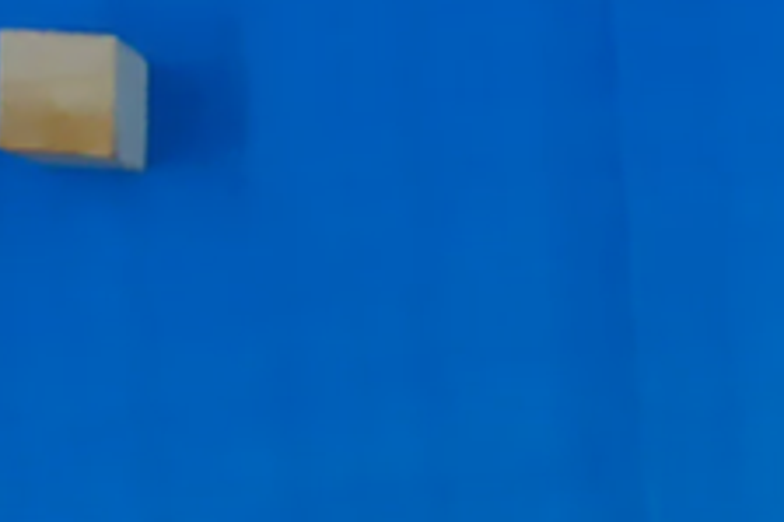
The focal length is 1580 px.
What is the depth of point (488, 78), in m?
0.437
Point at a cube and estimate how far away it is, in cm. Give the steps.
Pixel: (71, 75)
Opposite edges: (67, 162), (75, 33)
Apparent size = sqrt((75 - 67)**2 + (162 - 33)**2) = 129 px
Actual size ~ 3.3 cm
Depth = focal length * actual size / apparent size = 1580 * 3.3 / 129 = 40.4 cm
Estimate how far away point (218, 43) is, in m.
0.439
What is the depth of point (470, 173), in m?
0.439
